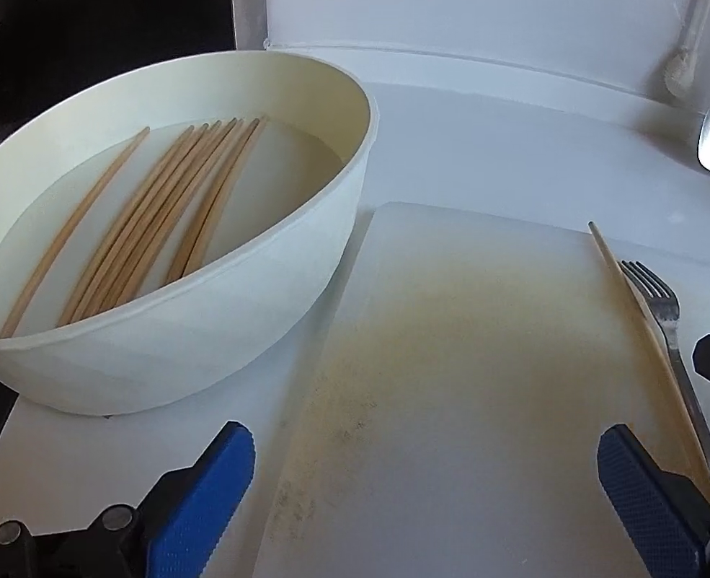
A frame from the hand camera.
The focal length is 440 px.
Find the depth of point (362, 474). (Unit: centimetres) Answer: Around 15.4 centimetres.
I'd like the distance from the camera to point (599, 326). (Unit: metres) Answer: Around 0.196 metres.
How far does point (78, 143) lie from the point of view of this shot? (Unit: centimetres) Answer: Around 30.0 centimetres.
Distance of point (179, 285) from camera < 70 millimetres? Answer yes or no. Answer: No.
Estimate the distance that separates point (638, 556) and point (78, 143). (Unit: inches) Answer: Around 17.3 inches.
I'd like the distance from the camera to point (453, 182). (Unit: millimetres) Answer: Around 301 millimetres.
